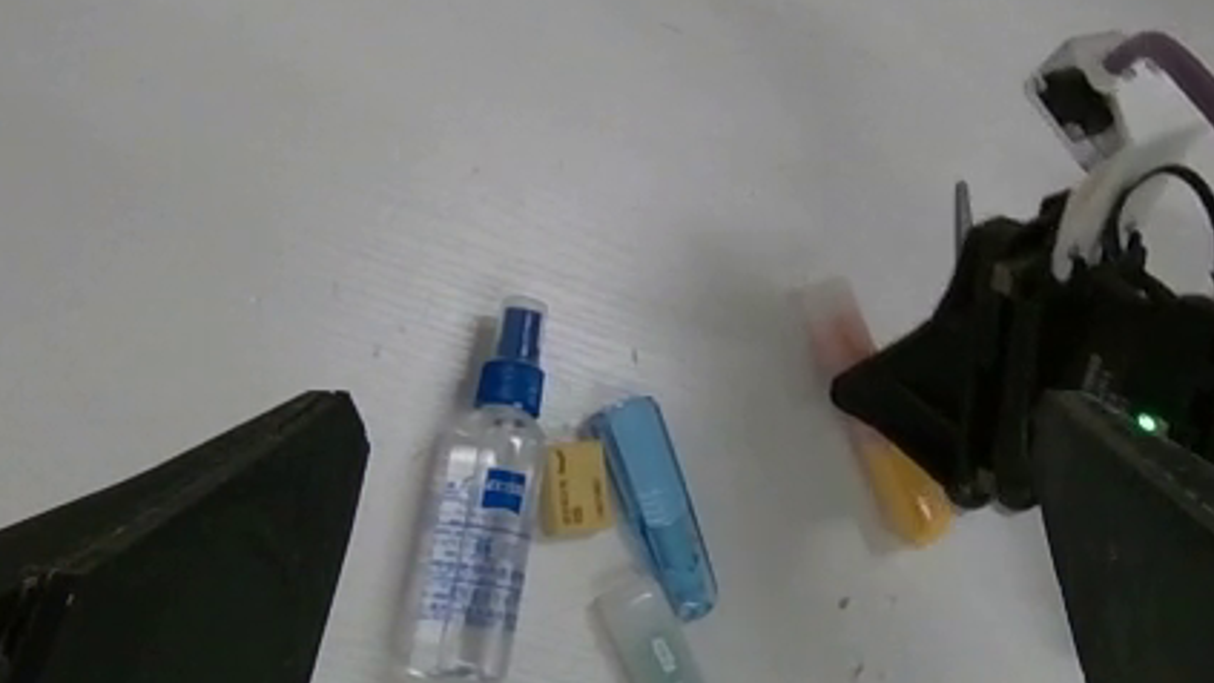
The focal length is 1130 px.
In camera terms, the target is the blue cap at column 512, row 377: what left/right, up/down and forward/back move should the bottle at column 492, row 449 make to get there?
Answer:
0.4 cm to the right, 2.3 cm up, 1.3 cm forward
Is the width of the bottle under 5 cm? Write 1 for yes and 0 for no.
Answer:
1
